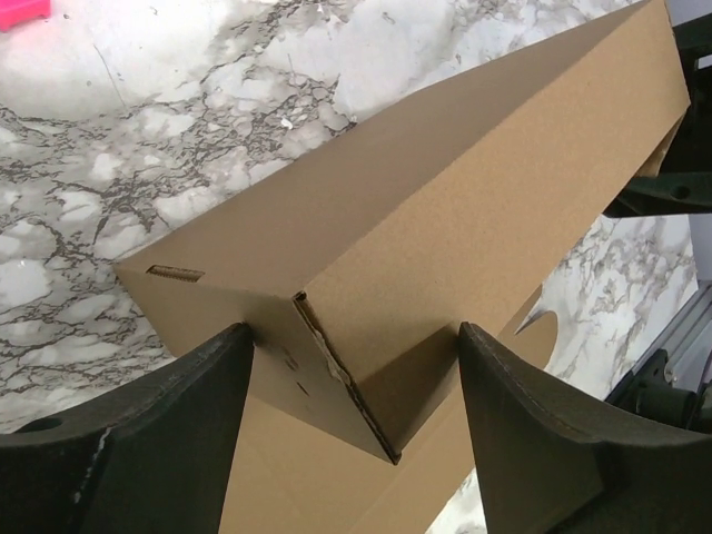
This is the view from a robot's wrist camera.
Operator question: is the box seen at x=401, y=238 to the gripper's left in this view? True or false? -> False.
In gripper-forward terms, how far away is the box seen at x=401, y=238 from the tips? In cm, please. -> ~1.2 centimeters.
